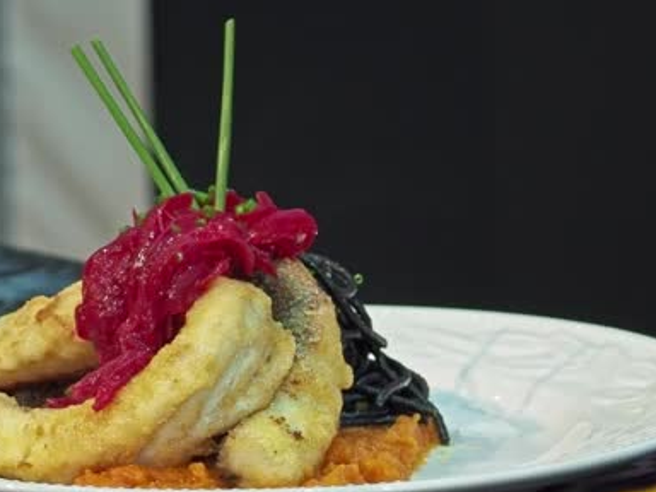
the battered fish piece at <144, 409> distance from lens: 0.858 m.
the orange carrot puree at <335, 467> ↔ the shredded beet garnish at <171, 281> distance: 0.078 m.
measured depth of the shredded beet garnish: 0.906 m.
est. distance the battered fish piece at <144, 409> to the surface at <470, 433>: 0.155 m.
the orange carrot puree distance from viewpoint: 0.884 m.
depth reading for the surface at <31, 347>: 0.923 m.
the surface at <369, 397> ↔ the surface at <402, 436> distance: 0.076 m.
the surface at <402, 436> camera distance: 0.915 m.
